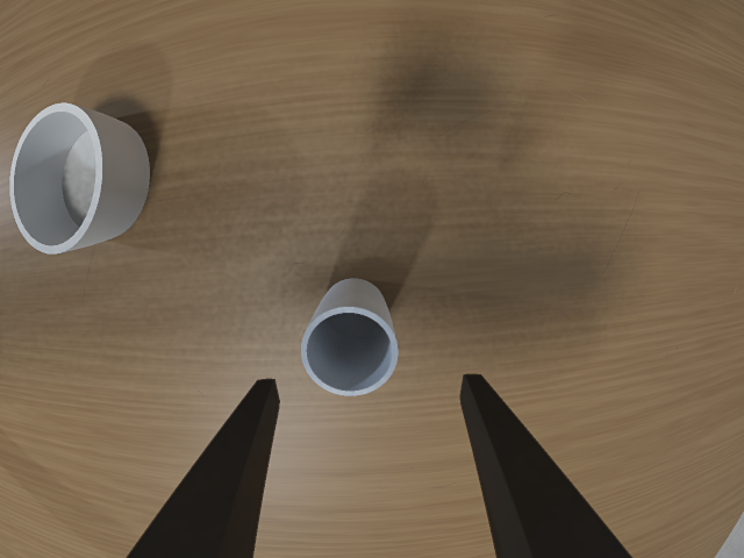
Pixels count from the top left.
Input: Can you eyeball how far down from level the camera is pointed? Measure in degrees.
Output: 78 deg
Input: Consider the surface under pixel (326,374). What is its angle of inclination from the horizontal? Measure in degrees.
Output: 89 deg
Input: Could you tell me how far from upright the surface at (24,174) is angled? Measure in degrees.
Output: 0 deg
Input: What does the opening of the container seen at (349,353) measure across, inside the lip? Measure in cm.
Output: 2.7 cm
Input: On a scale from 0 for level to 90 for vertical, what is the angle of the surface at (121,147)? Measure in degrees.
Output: 88 deg
